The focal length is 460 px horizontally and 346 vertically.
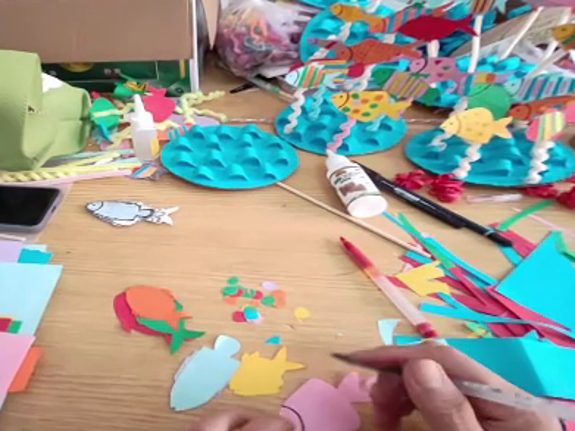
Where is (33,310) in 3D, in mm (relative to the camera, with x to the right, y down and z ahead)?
(-198, 100, 324)

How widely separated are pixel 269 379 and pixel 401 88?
390 mm

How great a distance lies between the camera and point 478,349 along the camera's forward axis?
1.164ft

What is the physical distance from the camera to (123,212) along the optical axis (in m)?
0.43

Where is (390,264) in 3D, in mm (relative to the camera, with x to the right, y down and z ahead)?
(78, 54, 419)

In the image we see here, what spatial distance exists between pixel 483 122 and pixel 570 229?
0.14 m

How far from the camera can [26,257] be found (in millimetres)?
364

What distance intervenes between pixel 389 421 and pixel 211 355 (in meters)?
0.12

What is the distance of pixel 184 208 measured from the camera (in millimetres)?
448

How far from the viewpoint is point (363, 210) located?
456 millimetres

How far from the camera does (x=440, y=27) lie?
0.55 meters

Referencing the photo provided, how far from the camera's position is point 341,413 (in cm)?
31.4

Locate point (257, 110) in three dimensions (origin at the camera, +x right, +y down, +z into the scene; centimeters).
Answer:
(-4.3, -18.3, 61.8)

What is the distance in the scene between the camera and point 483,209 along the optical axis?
1.606 ft

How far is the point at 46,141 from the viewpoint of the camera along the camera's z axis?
376mm
